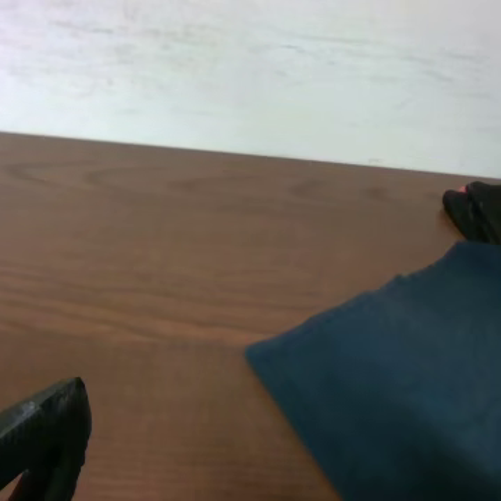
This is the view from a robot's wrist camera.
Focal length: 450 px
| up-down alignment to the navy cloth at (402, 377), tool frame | 5.4 inches down |
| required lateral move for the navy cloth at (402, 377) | right |
